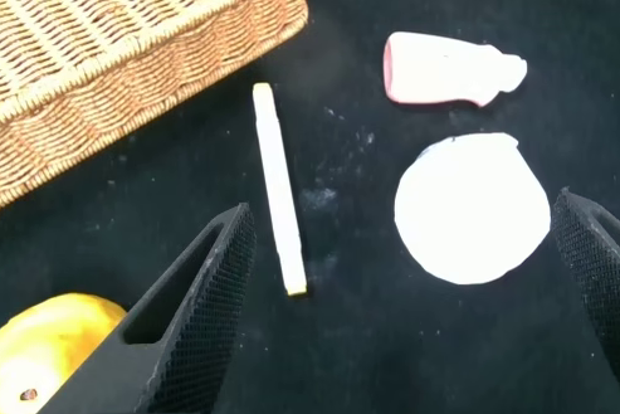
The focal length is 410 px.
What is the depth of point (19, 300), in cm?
23.5
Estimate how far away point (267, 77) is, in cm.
30.6
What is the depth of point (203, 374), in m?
0.087
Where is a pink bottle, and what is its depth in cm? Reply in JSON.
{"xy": [442, 69], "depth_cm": 30.8}
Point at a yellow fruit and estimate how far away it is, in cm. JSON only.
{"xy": [39, 347], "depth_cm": 16.8}
